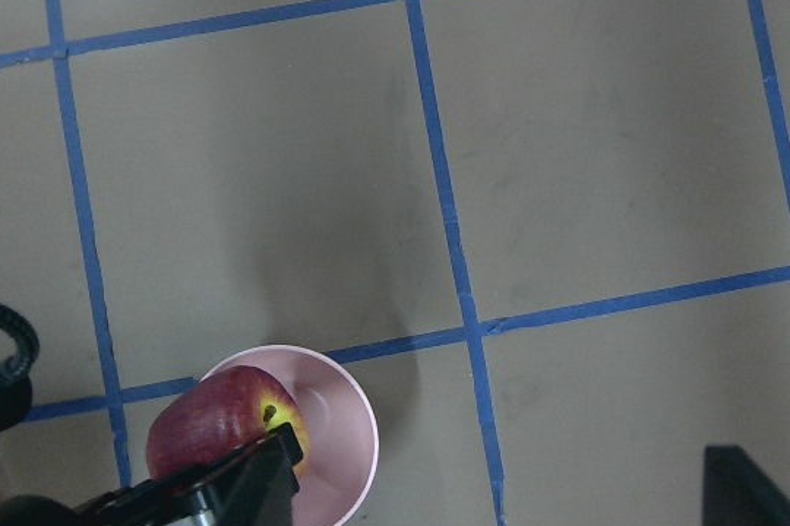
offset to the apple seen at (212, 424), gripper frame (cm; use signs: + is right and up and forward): [-13.2, -6.6, 18.2]
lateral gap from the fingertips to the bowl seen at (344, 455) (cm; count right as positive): -7.8
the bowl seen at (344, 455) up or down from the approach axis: down
